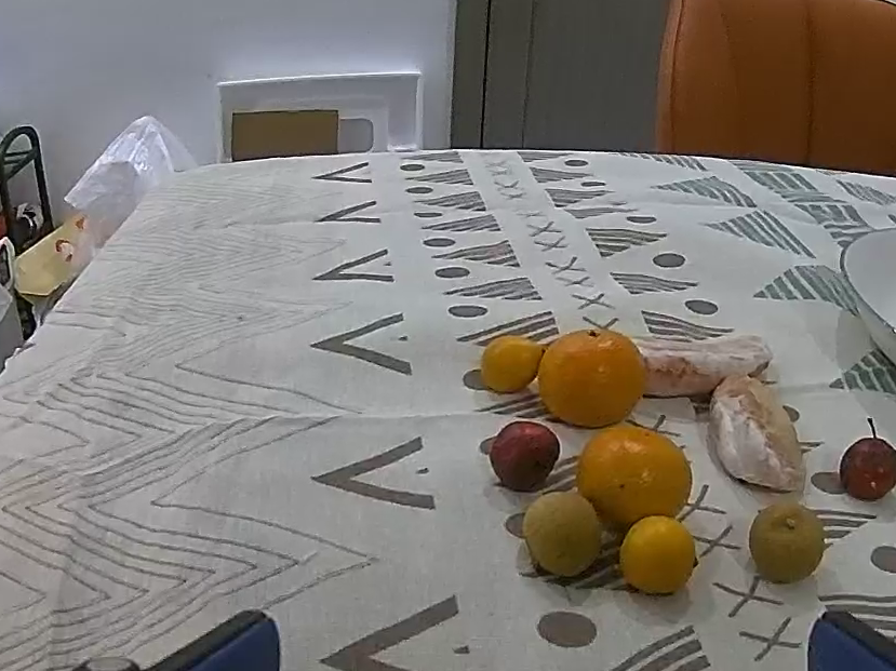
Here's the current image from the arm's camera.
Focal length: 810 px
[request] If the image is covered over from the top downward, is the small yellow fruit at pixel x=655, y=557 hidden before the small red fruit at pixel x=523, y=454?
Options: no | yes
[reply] no
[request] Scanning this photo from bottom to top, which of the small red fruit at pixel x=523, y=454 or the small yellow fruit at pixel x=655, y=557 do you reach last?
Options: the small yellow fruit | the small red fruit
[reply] the small red fruit
